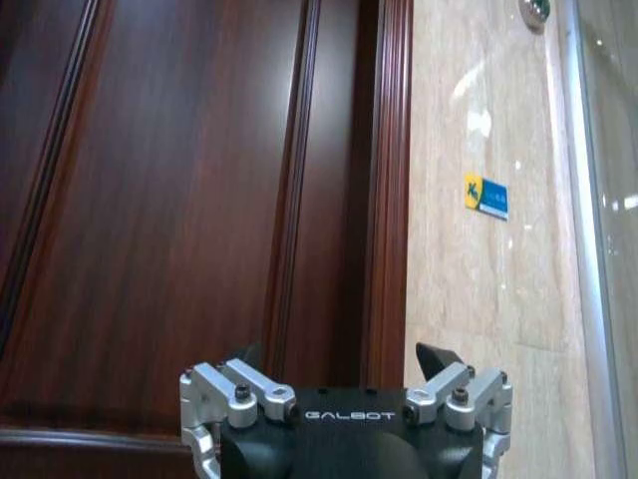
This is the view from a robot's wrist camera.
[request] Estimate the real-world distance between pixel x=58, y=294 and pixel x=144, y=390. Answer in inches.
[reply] 6.8 in.
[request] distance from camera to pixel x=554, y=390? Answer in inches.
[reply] 26.0 in.
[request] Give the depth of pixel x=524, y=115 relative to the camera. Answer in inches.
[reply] 31.6 in.
